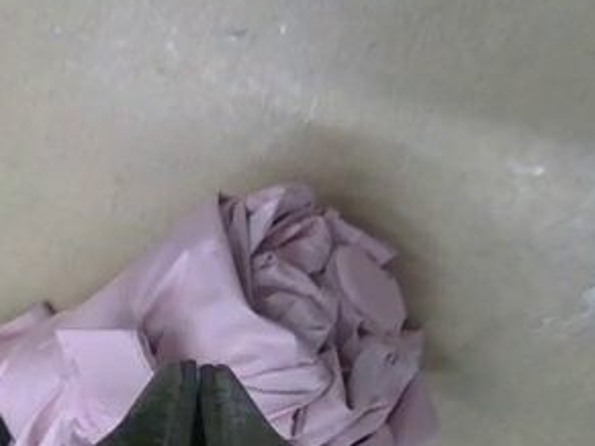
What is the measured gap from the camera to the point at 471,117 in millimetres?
201

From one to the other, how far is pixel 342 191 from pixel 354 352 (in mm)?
42

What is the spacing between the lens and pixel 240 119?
22.2 centimetres

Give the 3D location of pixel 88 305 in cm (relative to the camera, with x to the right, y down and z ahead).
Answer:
(-5.0, 2.0, 21.1)

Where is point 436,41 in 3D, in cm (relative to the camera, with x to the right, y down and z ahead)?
(3.0, -4.0, 19.7)

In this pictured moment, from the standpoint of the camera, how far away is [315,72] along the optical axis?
21.0 cm

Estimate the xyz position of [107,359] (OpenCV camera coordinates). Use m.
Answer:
(-0.043, 0.030, 0.199)

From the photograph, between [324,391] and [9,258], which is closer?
[324,391]

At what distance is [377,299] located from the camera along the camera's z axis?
0.205 m

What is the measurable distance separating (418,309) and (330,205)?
1.33 inches

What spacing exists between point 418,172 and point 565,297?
1.71 inches

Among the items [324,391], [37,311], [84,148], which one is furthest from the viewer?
[37,311]

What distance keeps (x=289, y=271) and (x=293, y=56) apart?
0.052 metres

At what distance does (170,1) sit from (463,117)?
76mm

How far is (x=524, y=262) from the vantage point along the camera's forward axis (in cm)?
21.1

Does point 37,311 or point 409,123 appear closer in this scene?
point 409,123

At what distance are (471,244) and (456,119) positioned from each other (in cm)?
3.1

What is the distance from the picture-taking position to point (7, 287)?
0.277 meters

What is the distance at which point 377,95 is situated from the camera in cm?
20.7

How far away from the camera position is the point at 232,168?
0.750ft

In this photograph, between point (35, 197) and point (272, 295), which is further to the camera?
point (35, 197)

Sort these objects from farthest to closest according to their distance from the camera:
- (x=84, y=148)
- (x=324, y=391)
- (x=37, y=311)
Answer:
(x=37, y=311)
(x=84, y=148)
(x=324, y=391)

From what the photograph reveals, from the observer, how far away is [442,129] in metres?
0.205
